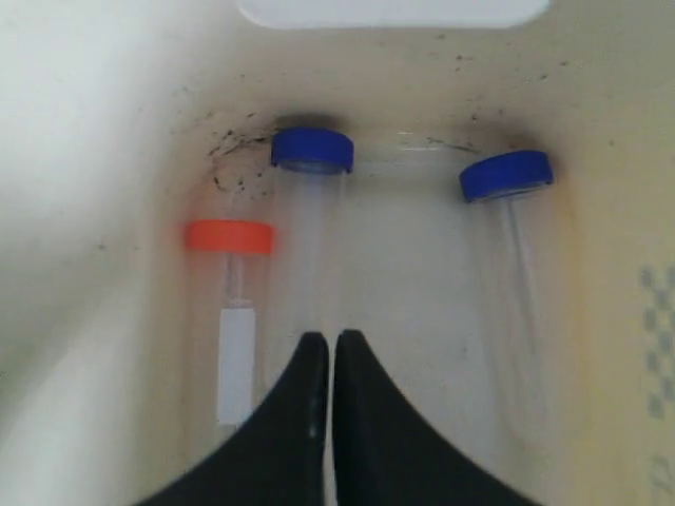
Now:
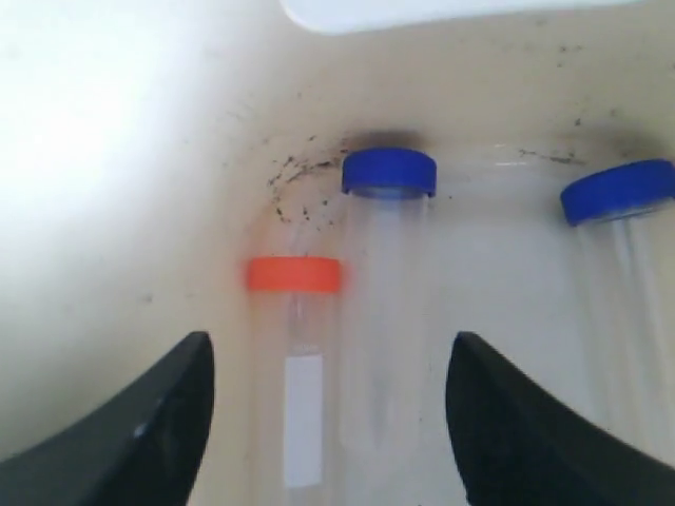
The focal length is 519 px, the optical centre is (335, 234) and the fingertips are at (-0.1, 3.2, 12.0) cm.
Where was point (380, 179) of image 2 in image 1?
[306, 155]
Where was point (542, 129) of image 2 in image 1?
[444, 121]
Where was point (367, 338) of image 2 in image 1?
[294, 295]
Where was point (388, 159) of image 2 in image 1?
[313, 138]
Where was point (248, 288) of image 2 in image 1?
[187, 247]
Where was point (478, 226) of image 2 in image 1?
[387, 200]
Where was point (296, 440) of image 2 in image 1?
[229, 381]
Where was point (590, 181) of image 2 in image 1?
[482, 166]
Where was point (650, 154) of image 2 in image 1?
[529, 146]
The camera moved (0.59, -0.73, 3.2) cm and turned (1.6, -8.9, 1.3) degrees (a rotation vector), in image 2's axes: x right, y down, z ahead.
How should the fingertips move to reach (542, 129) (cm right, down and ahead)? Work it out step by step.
In image 1: (444, 121)
Lens distortion: small, but the point shifts too little to triangulate reliably
Depth: about 18.6 cm
Right of the camera = (x - centre x) * depth / focal length = (542 - 335) * 18.6 / 519 = 7.4 cm
Down from the camera = (y - centre y) * depth / focal length = (129 - 234) * 18.6 / 519 = -3.8 cm
Offset = (right, down, depth) - fingertips = (7.4, -3.8, 18.6) - (-0.1, 3.2, 12.0) = (7.5, -7.0, 6.6) cm
Between the fingers? no
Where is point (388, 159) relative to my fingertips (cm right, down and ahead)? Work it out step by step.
In image 1: (313, 138)
Lens distortion: small
Corrected for the turn = (313, 138) rotated by (-1.6, 8.9, -1.3) degrees = (392, 152)
Parallax in y = 152 - 159 = -7 px, too small to triangulate
Depth: about 18.6 cm
Right of the camera = (x - centre x) * depth / focal length = (388 - 335) * 18.6 / 519 = 1.9 cm
Down from the camera = (y - centre y) * depth / focal length = (159 - 234) * 18.6 / 519 = -2.7 cm
Offset = (right, down, depth) - fingertips = (1.9, -2.7, 18.6) - (-0.1, 3.2, 12.0) = (2.0, -5.9, 6.6) cm
Between the fingers? no
